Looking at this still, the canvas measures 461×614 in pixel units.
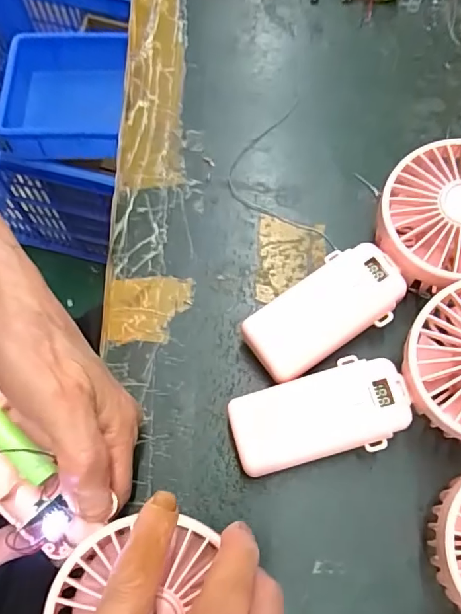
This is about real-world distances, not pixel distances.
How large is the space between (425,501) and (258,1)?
14.96 inches

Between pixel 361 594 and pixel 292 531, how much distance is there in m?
0.05

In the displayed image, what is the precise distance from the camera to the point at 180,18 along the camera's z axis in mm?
402

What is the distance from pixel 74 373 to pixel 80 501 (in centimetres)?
5.9

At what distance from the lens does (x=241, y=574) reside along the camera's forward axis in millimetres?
173

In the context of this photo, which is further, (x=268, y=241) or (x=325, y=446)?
(x=268, y=241)

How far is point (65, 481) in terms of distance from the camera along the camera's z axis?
0.20 m

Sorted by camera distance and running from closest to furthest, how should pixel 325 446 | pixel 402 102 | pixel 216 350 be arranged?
pixel 325 446
pixel 216 350
pixel 402 102

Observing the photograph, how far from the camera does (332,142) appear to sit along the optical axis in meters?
0.35

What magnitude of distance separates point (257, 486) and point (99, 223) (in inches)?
30.64

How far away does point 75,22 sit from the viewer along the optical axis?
102.8 centimetres

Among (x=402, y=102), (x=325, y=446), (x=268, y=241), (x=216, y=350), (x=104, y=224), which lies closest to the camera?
(x=325, y=446)

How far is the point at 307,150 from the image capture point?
0.35 m

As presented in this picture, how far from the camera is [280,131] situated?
1.181 feet

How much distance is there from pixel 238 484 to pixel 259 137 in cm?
23.9

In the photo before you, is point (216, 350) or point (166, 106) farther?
point (166, 106)

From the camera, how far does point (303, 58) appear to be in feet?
1.28

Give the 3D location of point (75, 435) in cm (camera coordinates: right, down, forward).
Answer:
(-6.8, 5.9, 20.5)

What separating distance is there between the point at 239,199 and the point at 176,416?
15.3 cm

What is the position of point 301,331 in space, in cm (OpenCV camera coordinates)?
(4.1, 1.7, 26.8)

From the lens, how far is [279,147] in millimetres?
355

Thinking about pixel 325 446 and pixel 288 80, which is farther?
pixel 288 80

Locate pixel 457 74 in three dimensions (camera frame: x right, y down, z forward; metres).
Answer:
(0.166, -0.162, 0.373)
